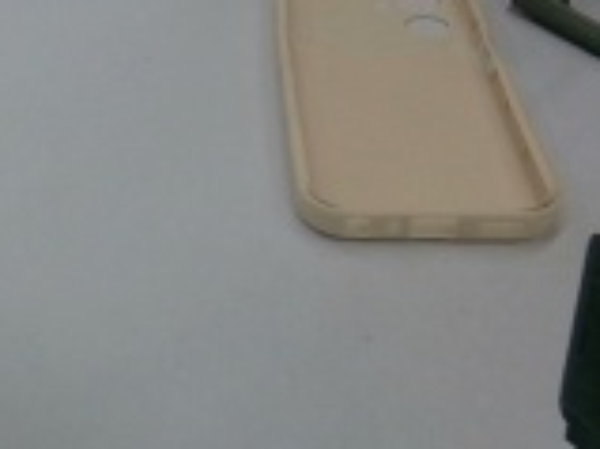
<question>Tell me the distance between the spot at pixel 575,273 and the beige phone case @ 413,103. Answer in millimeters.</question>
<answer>93 mm</answer>
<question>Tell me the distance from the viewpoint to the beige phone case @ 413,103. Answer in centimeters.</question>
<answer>33.1 cm</answer>
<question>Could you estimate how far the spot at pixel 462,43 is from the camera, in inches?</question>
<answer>14.4 in</answer>
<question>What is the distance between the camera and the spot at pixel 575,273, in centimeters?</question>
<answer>27.5 cm</answer>
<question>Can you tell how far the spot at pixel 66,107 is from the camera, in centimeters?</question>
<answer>31.7 cm</answer>
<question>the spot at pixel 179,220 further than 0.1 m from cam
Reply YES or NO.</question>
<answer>YES</answer>
